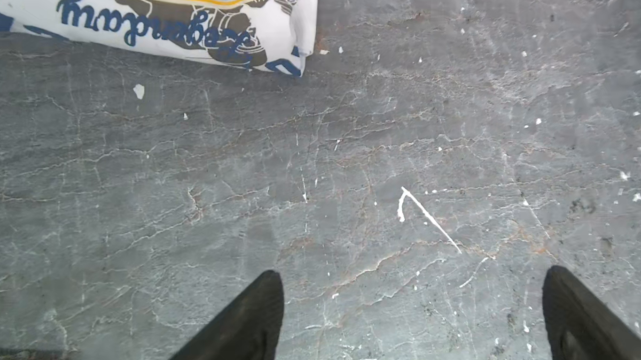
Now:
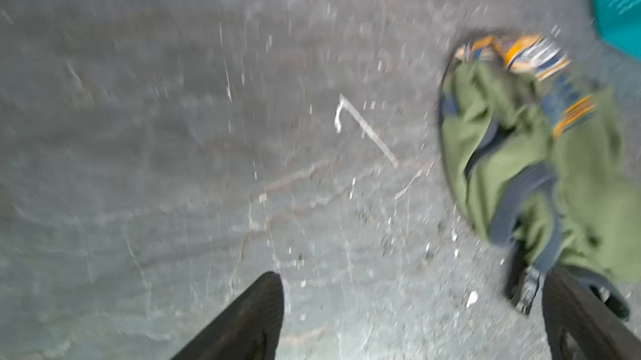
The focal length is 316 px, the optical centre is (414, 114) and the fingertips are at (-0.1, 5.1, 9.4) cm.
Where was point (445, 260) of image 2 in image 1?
[517, 355]
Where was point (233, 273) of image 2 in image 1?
out of view
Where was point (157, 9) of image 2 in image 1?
[248, 129]
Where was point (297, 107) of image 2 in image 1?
[363, 202]
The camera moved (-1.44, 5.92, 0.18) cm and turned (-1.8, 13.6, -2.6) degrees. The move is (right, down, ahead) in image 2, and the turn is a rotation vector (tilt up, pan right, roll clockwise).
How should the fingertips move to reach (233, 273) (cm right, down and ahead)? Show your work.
Same point in image 1: out of view, so can't triangulate
Depth: about 19.0 cm
Right of the camera: about -10.9 cm
Down from the camera: about 9.0 cm
Offset = (right, down, depth) - fingertips = (-10.9, 9.0, 19.0) - (-0.1, 5.1, 9.4) = (-10.8, 3.9, 9.6) cm
Between the fingers? no
